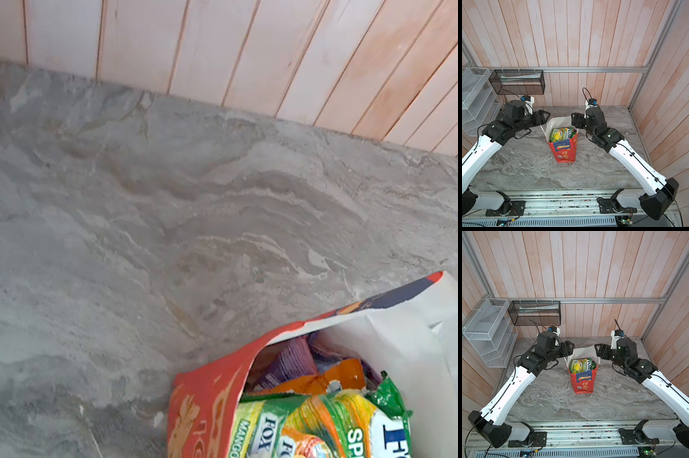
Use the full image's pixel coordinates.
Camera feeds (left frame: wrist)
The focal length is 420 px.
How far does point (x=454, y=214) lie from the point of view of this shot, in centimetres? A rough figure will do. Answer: around 67 centimetres
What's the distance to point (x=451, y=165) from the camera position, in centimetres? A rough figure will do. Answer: around 73 centimetres
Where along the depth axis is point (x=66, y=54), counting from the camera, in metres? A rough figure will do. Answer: around 0.55 metres
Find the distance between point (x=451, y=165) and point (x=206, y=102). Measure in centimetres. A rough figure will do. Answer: around 46 centimetres
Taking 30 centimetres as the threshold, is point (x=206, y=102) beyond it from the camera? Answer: yes
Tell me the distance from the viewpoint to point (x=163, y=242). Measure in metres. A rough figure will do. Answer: around 0.50 metres
